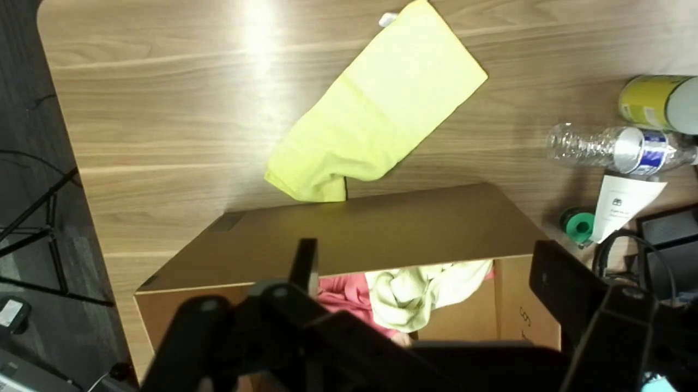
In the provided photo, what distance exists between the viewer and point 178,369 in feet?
0.28

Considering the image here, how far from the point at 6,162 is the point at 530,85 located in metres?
1.86

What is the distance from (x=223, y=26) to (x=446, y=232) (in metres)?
0.45

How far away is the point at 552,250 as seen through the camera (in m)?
0.14

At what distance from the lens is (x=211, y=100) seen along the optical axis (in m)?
0.65

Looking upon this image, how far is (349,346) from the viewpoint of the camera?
0.283 feet

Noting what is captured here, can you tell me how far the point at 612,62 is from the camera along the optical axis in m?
0.57

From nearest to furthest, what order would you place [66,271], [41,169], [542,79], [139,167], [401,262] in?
[401,262], [542,79], [139,167], [41,169], [66,271]

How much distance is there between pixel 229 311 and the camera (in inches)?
4.22

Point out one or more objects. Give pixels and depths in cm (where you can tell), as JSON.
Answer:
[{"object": "pale green cloth", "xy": [404, 296], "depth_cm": 61.7}, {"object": "pink cloth", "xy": [349, 291], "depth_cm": 64.2}, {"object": "green roll", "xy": [579, 226], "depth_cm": 62.1}, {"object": "yellow can", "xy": [649, 103], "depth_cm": 52.4}, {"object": "clear bottle", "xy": [594, 147]}]

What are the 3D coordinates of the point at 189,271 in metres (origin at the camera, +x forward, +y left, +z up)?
(0.486, 0.196, -0.089)

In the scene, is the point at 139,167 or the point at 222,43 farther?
the point at 139,167

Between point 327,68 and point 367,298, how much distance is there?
364 mm

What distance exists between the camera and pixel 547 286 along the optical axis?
0.15m

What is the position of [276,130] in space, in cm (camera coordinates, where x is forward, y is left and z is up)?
(65.3, 12.0, 11.0)

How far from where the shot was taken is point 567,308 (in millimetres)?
134

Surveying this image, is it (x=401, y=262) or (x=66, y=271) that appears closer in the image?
(x=401, y=262)

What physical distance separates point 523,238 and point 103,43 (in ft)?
2.22
